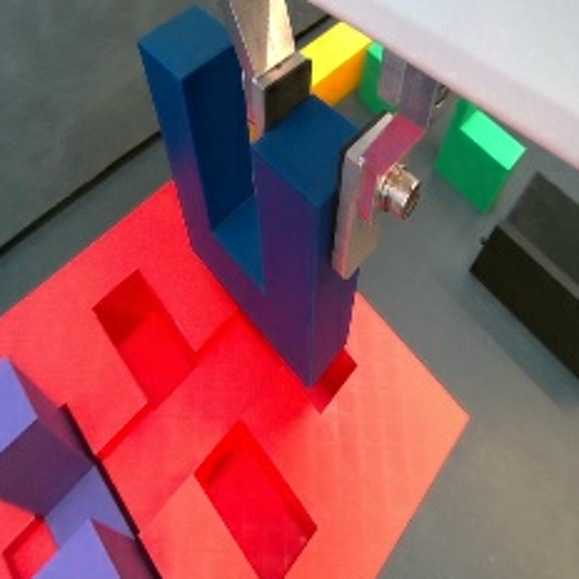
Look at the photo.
(1) Tell me how far into the scene the spot at pixel (123, 547) sits, measured from the camera.
[a] 38 millimeters
[b] 80 millimeters
[c] 169 millimeters
Solution: c
(2) Along the viewing direction, how far away is the spot at pixel (83, 537)?
[a] 32 millimeters
[b] 88 millimeters
[c] 145 millimeters
[d] 53 millimeters
Solution: c
(3) I need the actual distance from the spot at pixel (472, 308) to the spot at pixel (572, 298), not the on-screen one.
[a] 69 millimeters
[b] 125 millimeters
[c] 228 millimeters
[d] 416 millimeters
Solution: a
(4) Straight-line distance, the spot at pixel (83, 537) to the spot at pixel (203, 51)?
[a] 718 millimeters
[b] 329 millimeters
[c] 150 millimeters
Solution: c
(5) The spot at pixel (572, 298) and the spot at pixel (255, 11): which is further from the camera?
[a] the spot at pixel (572, 298)
[b] the spot at pixel (255, 11)
Solution: a
(6) How far into the scene is the spot at pixel (203, 51), counting from the camera?
[a] 37 millimeters
[b] 77 millimeters
[c] 160 millimeters
Solution: c
